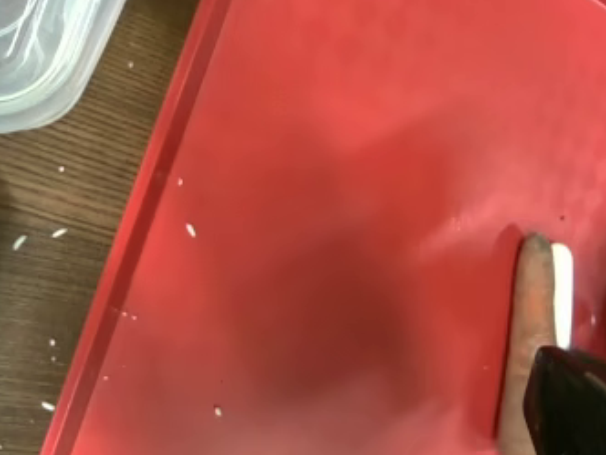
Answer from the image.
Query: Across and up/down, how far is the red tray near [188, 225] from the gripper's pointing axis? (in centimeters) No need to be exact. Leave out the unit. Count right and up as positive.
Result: [-2, -5]
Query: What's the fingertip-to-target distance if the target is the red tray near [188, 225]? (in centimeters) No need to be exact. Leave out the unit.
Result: 14
